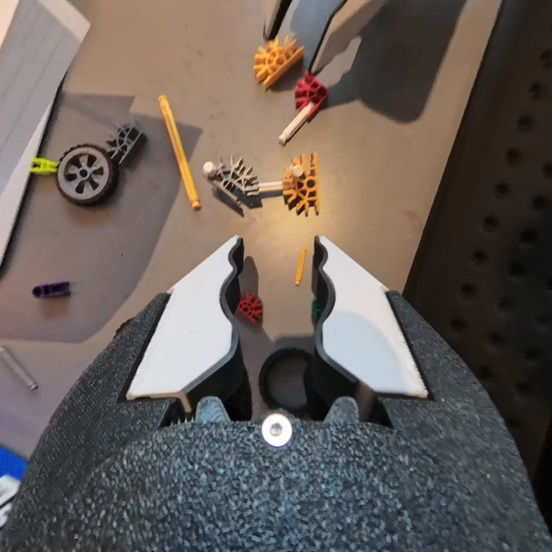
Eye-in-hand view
Operator: How far does pixel (238,4) lie from the point of view of this shot? Give it in cm. Just the number.
Robot: 18.6
Operator: Pixel (356,442) and pixel (358,272): which one is nearer to the camera?
Robot: pixel (356,442)
Operator: Work out which of pixel (486,170) and pixel (417,72) is closer to the camera.
Robot: pixel (486,170)
Operator: How far away from the viewer does pixel (325,52) sit? Give it in cm. Just the number.
Robot: 14.4
Operator: How far off is pixel (168,110) from whoever took this picture? Give it in cm. Just the number.
Robot: 18.5
Operator: Measure pixel (356,442) to pixel (238,4), straight line. Give it in cm. Just the number.
Robot: 27.6
